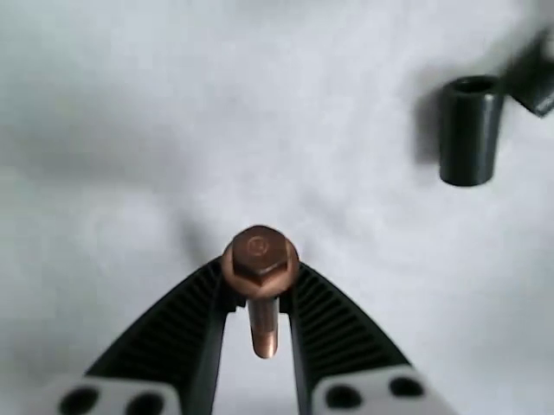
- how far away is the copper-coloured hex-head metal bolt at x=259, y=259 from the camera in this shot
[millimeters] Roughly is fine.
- 109 mm.
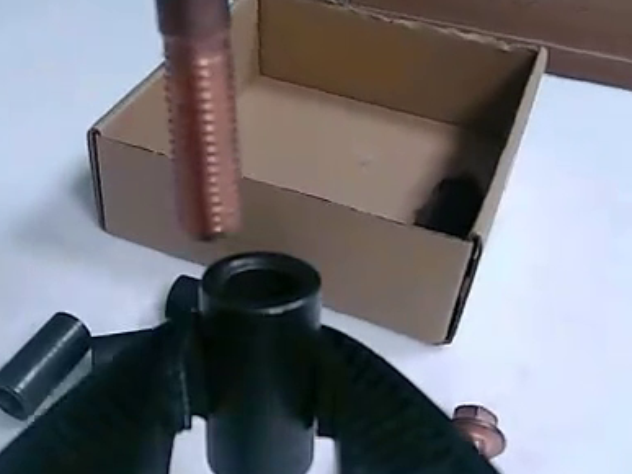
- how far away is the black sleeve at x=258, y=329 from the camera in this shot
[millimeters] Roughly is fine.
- 117 mm.
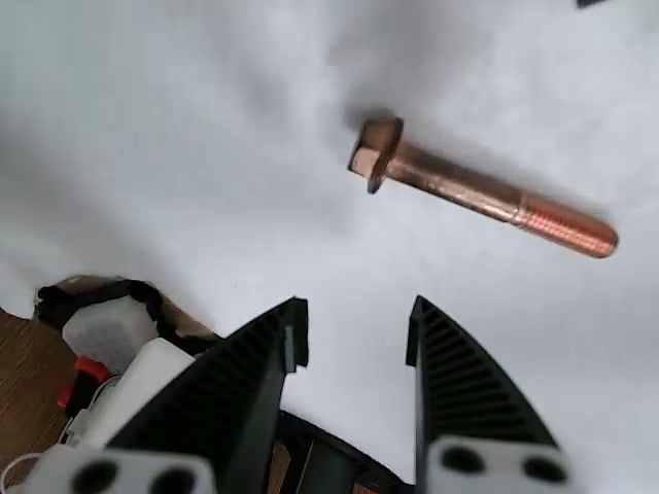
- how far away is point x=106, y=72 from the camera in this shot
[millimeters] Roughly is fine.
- 146 mm.
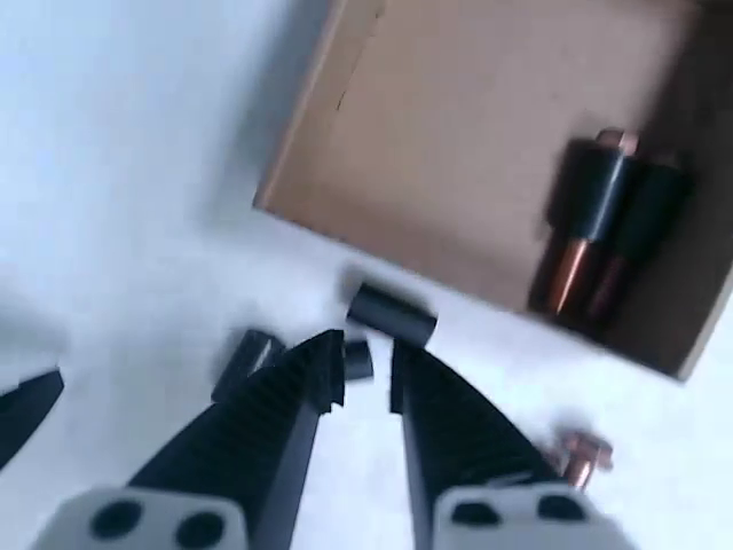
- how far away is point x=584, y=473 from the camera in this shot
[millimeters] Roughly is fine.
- 206 mm.
